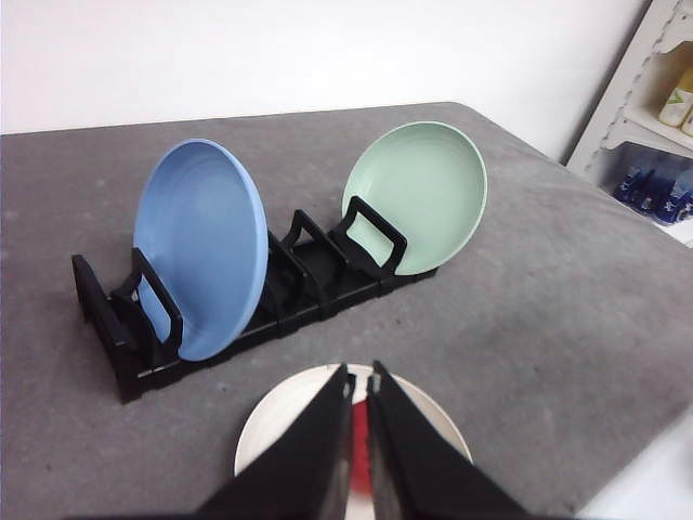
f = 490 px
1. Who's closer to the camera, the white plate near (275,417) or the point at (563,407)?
the white plate near (275,417)
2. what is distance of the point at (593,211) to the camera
907 mm
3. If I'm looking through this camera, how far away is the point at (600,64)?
1492 mm
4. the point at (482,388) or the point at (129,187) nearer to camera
the point at (482,388)
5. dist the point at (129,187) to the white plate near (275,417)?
405 mm
